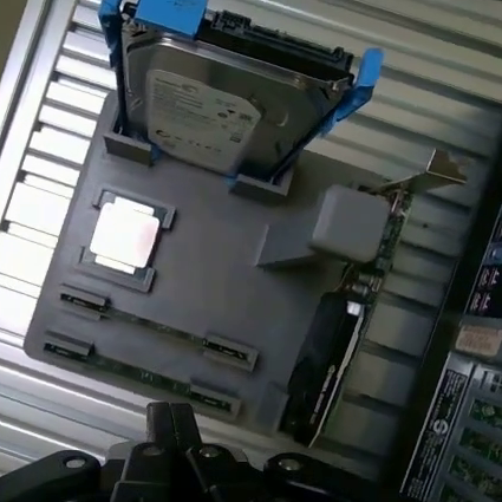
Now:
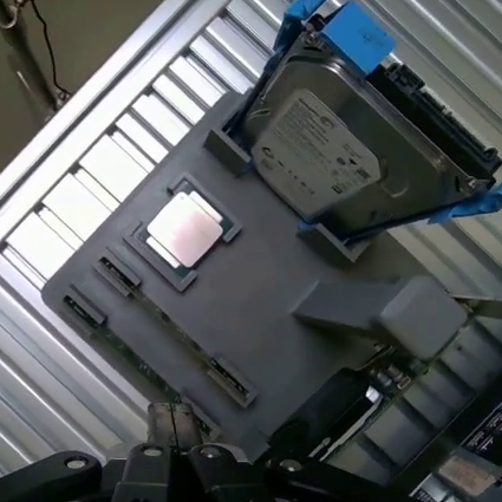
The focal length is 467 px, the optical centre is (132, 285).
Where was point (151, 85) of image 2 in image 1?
[38, 119]
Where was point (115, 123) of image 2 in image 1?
[21, 168]
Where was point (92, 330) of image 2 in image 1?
[82, 364]
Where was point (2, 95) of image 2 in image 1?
out of view
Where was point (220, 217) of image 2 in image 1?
[151, 210]
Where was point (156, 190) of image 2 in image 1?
[84, 212]
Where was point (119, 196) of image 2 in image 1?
[55, 231]
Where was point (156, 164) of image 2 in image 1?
[74, 188]
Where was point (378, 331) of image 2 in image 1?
[323, 253]
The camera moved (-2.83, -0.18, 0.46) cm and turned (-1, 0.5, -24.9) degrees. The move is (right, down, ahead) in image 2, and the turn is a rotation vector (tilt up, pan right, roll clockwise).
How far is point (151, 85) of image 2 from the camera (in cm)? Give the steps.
Same point in image 1: (38, 119)
Lens distortion: small
Corrected for the turn = (38, 119) rotated by (1, -0.5, 24.9) degrees = (114, 85)
Parallax in x = 114 - 151 = -37 px
Pixels from centre = 114 - 132 = -18 px
Depth = (focal length · move right - pixels from centre · move ahead) / parallax = (467 · (-2.83) - (-18) · 0.46) / (-37) = (-1321.61 - (-8.28)) / (-37) = -1313.33 / (-37) = 35.5 cm
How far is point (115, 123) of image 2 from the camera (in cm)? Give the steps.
Same point in image 1: (21, 168)
Lens distortion: small
Corrected for the turn = (21, 168) rotated by (1, -0.5, 24.9) degrees = (78, 122)
Parallax in x = 78 - 115 = -37 px
Pixels from centre = 78 - 132 = -54 px
Depth = (focal length · move right - pixels from centre · move ahead) / parallax = (467 · (-2.83) - (-54) · 0.46) / (-37) = (-1321.61 - (-24.84)) / (-37) = -1296.77 / (-37) = 35.0 cm
